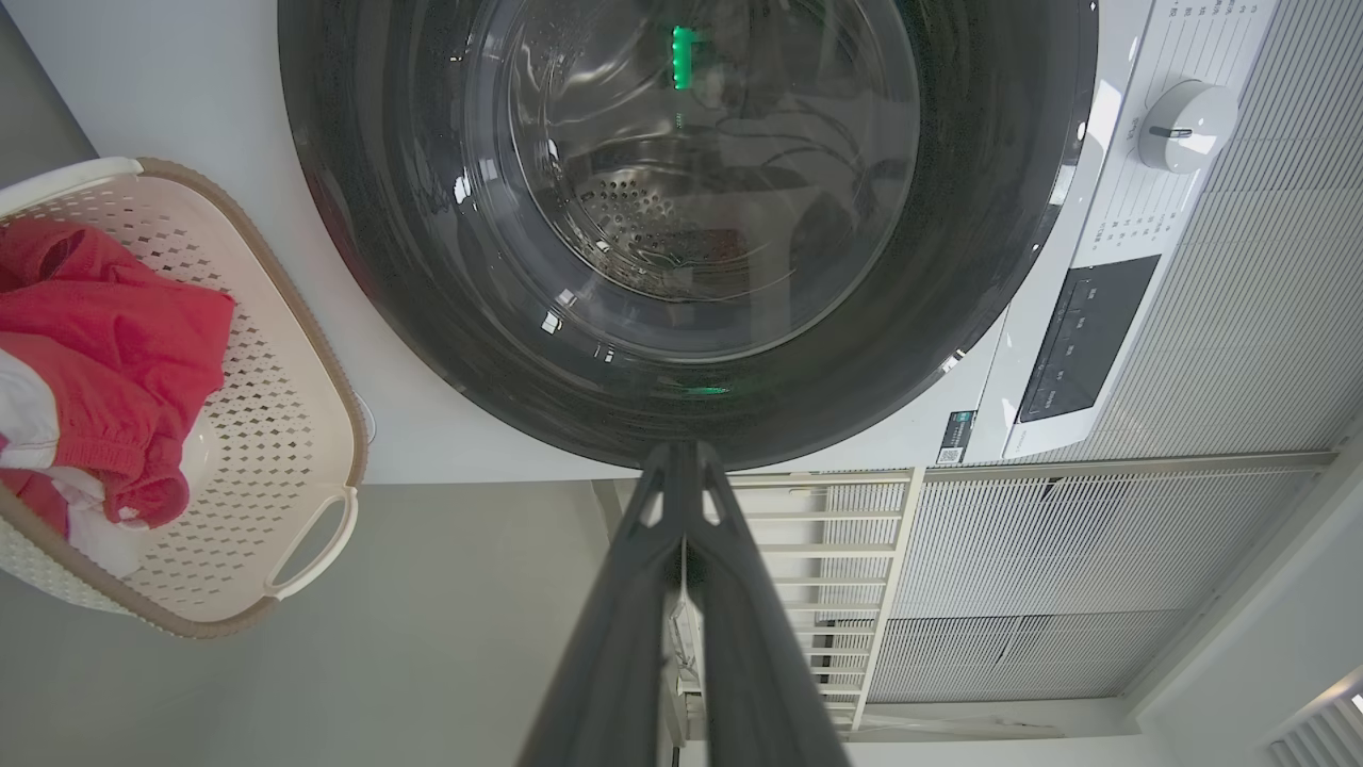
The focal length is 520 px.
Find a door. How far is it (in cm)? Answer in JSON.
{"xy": [682, 214], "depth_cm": 40.2}
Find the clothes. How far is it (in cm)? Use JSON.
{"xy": [118, 352], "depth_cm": 29.3}
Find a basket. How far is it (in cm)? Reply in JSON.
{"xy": [310, 470], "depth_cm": 45.0}
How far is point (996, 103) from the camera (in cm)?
28.6
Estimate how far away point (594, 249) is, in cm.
41.9
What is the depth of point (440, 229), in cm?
35.7
